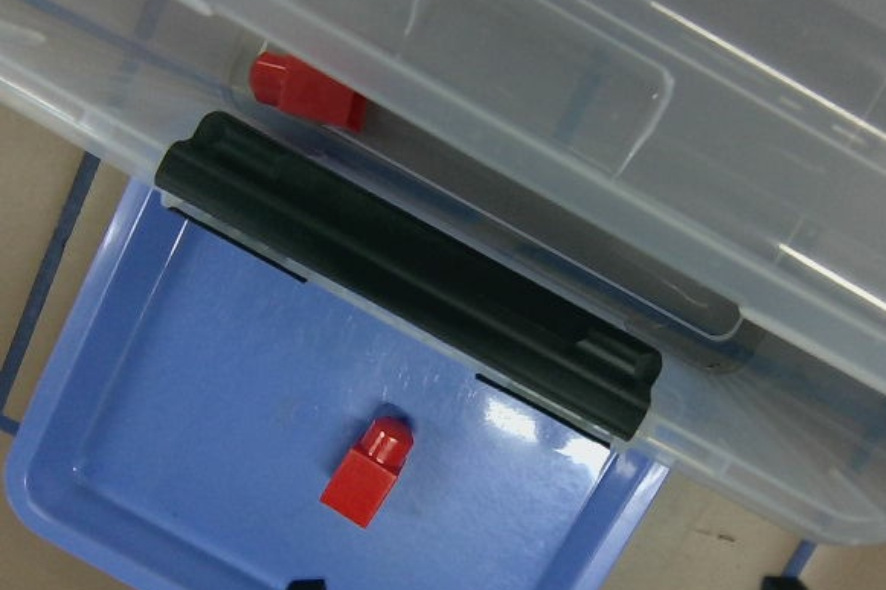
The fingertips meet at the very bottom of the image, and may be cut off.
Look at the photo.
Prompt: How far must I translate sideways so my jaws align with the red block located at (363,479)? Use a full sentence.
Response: Lining my fingers up with the red block located at (363,479) takes a sideways move of 0.084 m to the left.

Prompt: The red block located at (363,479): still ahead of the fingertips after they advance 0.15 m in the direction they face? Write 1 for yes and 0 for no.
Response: 1

